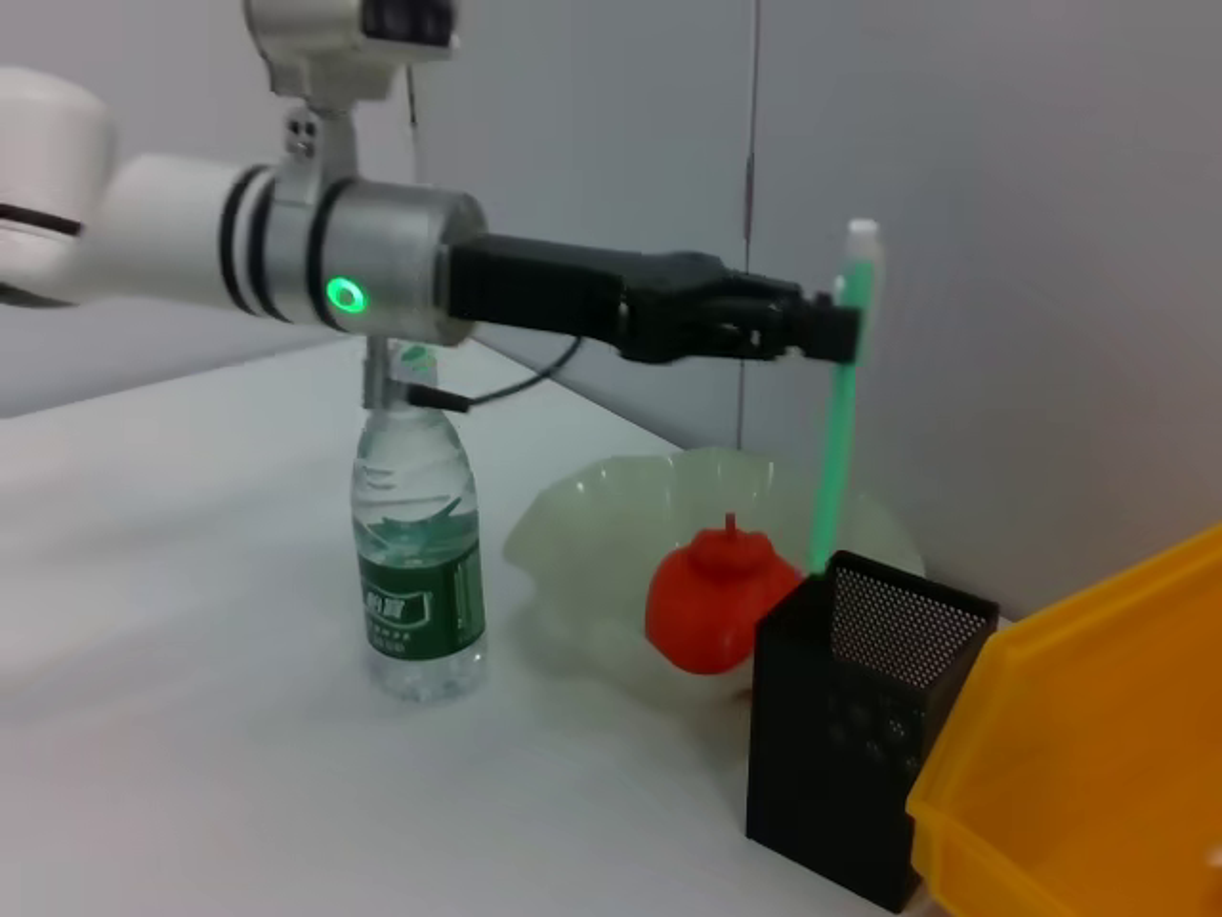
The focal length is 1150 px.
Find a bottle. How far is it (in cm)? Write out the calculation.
Position in the image: (413, 482)
Edge pixels: (355, 525), (476, 515)
Size in the image = sqrt((476 - 355)**2 + (525 - 515)**2) = 121 px
True size ~ 5.7 cm
Distance from the camera = focal length * true size / size in the image = 1150 * 5.7 / 121 = 54.2 cm
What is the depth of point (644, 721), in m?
0.57
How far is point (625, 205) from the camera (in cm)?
82.2
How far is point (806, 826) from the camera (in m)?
0.47
